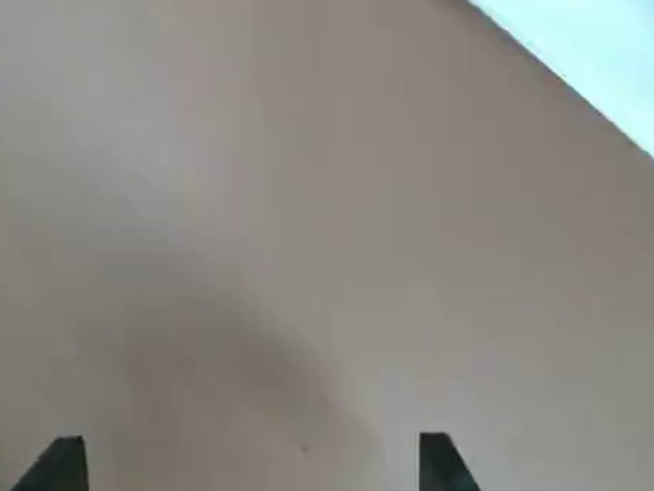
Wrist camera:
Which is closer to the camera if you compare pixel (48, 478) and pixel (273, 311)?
pixel (48, 478)
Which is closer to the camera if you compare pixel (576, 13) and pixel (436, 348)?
pixel (436, 348)
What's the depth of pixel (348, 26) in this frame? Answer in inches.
around 16.9in
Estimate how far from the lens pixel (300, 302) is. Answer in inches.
around 14.7in
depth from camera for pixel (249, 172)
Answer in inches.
around 15.7in
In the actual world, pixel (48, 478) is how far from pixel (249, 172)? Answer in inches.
around 11.8in
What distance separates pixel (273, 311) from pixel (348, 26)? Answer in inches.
around 8.8in
